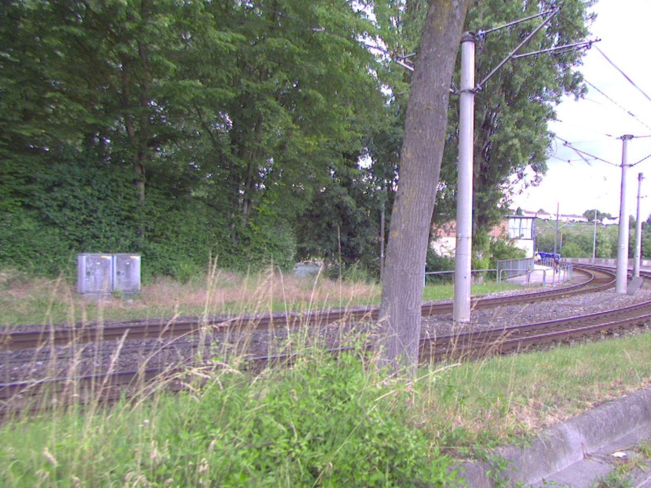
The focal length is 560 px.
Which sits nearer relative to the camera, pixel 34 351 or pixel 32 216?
pixel 34 351

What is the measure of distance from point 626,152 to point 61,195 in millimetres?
21344

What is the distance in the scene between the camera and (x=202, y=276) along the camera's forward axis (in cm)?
1819

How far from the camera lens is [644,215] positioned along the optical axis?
35853 millimetres

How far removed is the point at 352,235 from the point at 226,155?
15.0 m

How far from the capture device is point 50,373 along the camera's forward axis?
708 centimetres

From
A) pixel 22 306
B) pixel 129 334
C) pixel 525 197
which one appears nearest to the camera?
pixel 129 334

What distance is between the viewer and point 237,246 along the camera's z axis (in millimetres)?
20108

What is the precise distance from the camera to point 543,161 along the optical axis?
30.2 m

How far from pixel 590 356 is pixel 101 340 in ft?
23.3

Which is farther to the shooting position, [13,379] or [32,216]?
[32,216]

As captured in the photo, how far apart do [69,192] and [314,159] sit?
799cm

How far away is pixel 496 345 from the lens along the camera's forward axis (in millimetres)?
8986

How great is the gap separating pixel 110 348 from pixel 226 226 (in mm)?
11679

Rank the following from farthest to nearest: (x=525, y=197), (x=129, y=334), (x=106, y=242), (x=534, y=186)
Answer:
(x=534, y=186), (x=525, y=197), (x=106, y=242), (x=129, y=334)

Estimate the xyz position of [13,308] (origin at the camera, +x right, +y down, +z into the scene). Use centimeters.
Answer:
(-662, 134, 1234)

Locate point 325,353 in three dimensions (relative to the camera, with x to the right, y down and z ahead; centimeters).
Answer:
(1, 167, 871)

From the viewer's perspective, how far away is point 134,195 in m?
17.7

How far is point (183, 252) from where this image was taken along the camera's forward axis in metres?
18.9

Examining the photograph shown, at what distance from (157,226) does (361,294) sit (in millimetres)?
6817

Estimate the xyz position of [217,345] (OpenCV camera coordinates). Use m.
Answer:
(-1.70, 1.55, 8.87)

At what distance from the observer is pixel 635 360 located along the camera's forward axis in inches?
239

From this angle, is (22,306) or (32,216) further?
(32,216)
